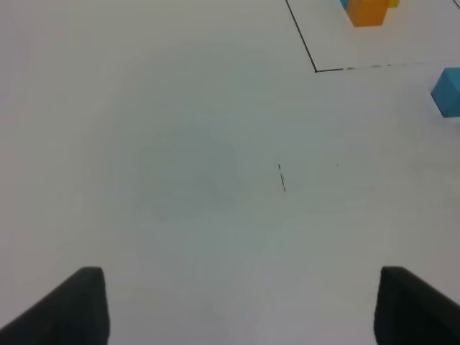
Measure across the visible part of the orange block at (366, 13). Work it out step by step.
True size: about 5.0 cm
Opposite edges: (347, 13), (385, 13)
Size in pixels = 385 - 347 = 38 px
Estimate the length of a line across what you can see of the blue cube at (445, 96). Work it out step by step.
True size: about 5.3 cm
Opposite edges: (445, 68), (445, 116)
Size in pixels = 116 - 68 = 48 px
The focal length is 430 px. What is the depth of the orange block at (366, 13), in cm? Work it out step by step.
Distance = focal length * true size / size in pixels = 430 * 5.0 / 38 = 56.6 cm
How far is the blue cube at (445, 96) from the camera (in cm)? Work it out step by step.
Distance = focal length * true size / size in pixels = 430 * 5.3 / 48 = 47.5 cm
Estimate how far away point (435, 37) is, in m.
0.584
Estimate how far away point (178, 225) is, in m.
0.402
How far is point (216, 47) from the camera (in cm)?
55.6
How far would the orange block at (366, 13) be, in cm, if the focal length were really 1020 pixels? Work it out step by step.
Distance = focal length * true size / size in pixels = 1020 * 5.0 / 38 = 134.2 cm
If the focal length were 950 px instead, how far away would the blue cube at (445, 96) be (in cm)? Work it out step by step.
Distance = focal length * true size / size in pixels = 950 * 5.3 / 48 = 104.9 cm
